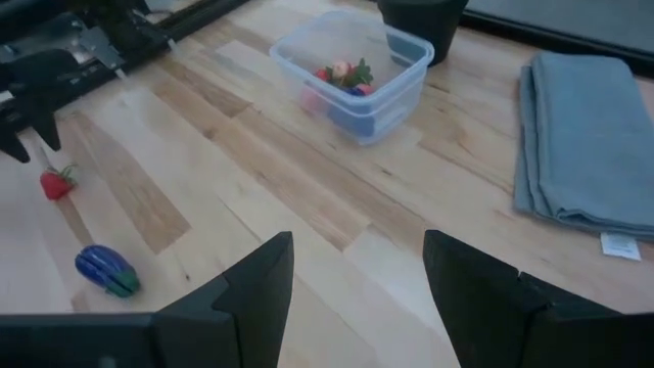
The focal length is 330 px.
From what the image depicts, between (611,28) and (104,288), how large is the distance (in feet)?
2.221

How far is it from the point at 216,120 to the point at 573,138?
0.438m

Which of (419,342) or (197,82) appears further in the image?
(197,82)

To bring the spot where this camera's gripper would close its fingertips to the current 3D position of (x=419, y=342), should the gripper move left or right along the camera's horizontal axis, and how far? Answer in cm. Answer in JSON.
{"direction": "right", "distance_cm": 6.2}

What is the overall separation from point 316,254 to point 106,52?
571 mm

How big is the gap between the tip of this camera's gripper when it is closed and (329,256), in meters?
0.217

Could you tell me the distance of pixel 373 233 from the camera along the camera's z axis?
0.327m

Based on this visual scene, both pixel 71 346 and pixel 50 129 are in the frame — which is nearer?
pixel 71 346

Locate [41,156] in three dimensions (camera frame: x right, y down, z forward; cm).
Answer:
(-42.8, -4.5, 49.0)

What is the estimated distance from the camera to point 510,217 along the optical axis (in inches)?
12.39

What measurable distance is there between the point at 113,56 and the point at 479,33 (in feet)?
2.044

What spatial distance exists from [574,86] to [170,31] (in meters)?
0.664

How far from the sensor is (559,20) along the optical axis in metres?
0.462

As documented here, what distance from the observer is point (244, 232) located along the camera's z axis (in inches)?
13.86

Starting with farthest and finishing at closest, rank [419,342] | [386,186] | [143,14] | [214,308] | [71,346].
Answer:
[143,14] > [386,186] > [419,342] > [214,308] > [71,346]

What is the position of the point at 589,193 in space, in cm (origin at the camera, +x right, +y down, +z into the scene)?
(23.6, 0.6, 29.8)

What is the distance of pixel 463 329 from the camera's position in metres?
0.082

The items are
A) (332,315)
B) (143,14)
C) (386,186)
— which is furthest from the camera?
(143,14)

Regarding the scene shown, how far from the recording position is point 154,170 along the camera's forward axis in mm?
433

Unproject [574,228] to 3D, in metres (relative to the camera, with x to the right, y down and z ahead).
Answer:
(0.220, 0.037, 0.294)

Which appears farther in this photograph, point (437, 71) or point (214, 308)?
point (437, 71)

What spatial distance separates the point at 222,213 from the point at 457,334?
1.066 feet

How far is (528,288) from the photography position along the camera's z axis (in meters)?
0.066

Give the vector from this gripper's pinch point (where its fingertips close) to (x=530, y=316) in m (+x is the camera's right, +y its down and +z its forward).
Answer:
(0.025, 0.004, -0.051)

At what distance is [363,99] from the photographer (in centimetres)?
32.0

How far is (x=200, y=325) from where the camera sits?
46 mm

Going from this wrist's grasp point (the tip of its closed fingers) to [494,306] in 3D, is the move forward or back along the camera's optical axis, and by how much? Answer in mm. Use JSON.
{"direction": "back", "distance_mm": 41}
